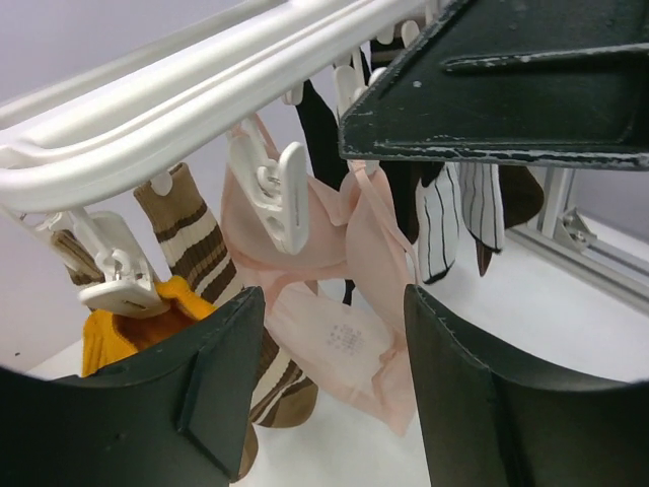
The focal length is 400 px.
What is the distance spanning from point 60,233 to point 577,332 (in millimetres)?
528

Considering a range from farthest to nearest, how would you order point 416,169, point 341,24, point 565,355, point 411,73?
1. point 565,355
2. point 416,169
3. point 341,24
4. point 411,73

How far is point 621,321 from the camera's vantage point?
0.47m

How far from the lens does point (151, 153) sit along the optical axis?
0.372 ft

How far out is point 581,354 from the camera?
45.5cm

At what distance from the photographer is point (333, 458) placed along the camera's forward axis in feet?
1.42

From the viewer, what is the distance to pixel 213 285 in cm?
28.0

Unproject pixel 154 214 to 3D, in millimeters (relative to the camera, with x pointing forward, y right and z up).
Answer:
(247, -110, 18)

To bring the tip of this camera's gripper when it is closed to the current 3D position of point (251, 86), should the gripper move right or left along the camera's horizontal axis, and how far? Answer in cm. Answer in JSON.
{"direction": "left", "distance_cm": 2.7}

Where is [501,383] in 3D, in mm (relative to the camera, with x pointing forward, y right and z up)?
(61, 27, -22)

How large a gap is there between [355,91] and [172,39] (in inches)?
4.16

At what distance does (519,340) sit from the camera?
1.587 ft

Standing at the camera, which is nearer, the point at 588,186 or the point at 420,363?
the point at 420,363

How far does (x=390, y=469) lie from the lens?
0.41 metres

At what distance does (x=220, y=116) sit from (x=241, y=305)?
0.198ft

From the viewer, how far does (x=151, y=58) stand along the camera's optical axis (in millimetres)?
205

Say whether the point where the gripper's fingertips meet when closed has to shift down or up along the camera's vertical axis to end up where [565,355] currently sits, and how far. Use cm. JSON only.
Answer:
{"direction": "down", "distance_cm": 11.1}

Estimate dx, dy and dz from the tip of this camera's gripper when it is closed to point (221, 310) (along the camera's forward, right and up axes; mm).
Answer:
(-35, -32, 0)

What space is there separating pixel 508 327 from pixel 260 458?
340mm

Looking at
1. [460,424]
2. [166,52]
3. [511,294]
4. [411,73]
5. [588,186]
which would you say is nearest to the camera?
[460,424]

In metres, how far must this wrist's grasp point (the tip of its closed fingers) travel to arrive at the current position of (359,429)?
0.36

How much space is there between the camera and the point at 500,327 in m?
0.50

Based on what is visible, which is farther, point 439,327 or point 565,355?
point 565,355

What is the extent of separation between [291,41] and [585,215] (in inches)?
25.94

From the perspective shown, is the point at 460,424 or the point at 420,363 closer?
the point at 460,424

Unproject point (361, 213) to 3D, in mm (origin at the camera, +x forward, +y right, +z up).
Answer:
(238, 19, 18)

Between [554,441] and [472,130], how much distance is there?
0.08 m
